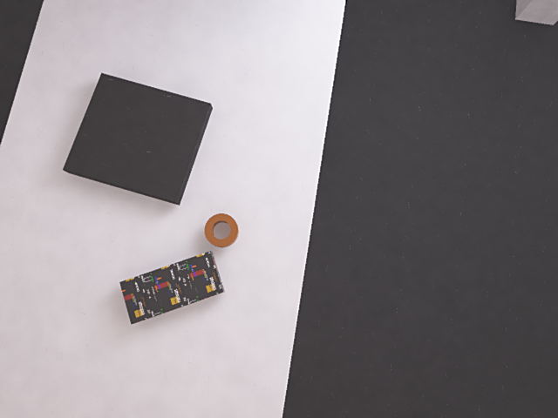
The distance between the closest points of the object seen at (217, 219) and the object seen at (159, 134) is 61 millimetres.
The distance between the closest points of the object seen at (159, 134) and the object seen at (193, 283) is 97 millimetres.
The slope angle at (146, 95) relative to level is 0 deg.
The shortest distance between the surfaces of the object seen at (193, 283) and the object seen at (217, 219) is 11 millimetres.
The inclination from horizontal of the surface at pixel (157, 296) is 0 deg.
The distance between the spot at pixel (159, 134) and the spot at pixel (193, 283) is 269 millimetres.
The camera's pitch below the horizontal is 80 deg.
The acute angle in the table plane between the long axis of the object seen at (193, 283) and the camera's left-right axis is 19 deg.
